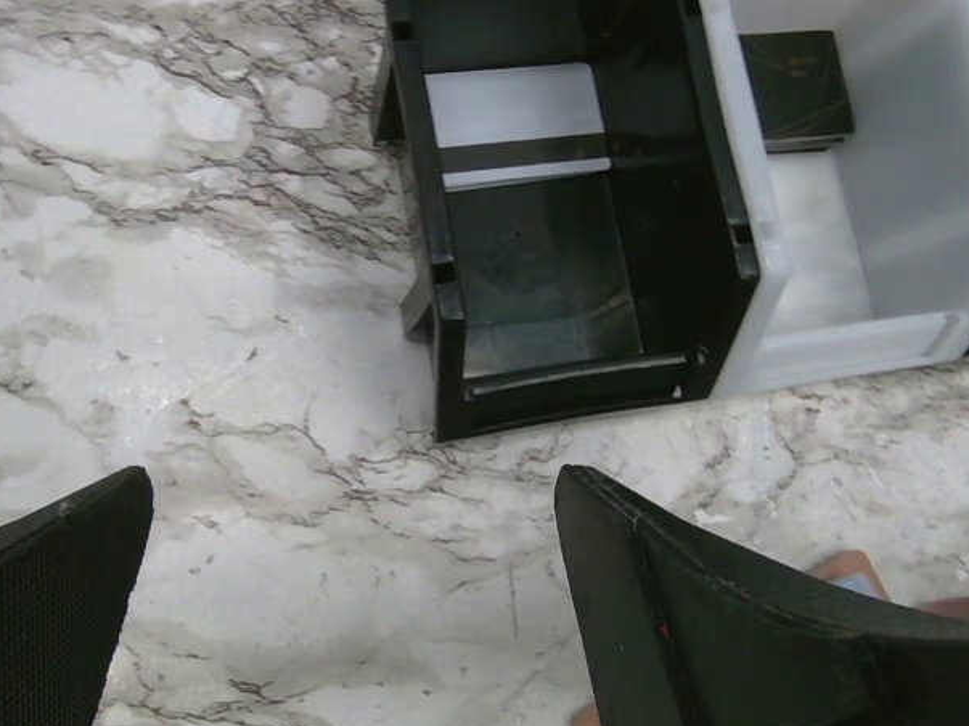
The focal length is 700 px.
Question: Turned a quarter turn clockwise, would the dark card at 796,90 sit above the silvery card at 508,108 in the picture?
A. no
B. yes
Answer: A

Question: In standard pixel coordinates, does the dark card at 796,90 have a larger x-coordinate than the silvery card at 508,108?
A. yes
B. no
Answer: A

